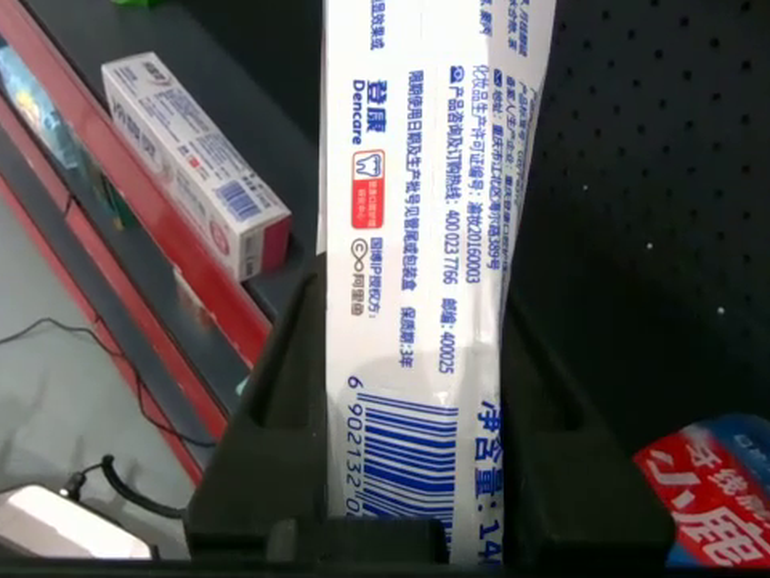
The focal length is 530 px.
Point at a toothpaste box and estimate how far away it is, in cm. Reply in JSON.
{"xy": [222, 195], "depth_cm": 35.5}
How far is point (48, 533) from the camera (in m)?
0.90
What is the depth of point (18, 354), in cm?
127.5
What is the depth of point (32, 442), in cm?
118.1
